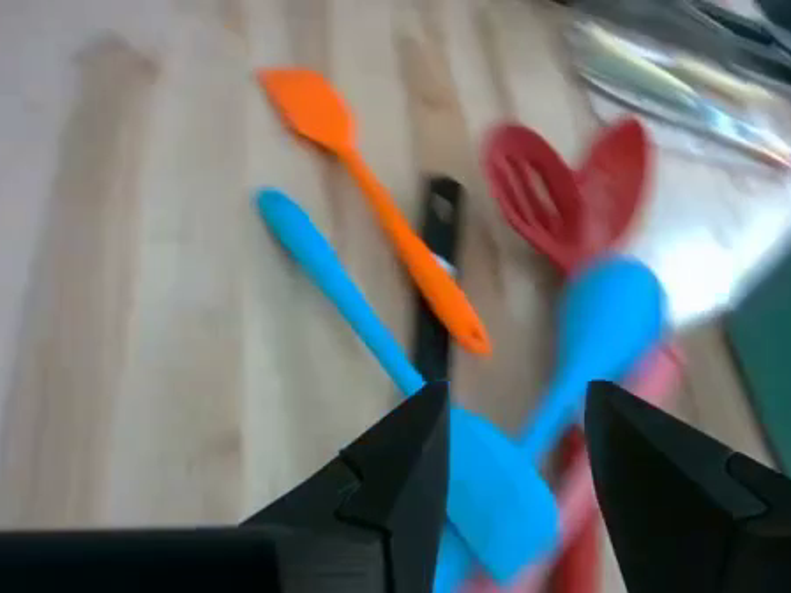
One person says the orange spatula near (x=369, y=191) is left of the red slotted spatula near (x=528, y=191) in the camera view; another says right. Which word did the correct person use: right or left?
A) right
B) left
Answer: B) left
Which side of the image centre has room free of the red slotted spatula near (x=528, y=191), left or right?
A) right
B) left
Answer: B) left
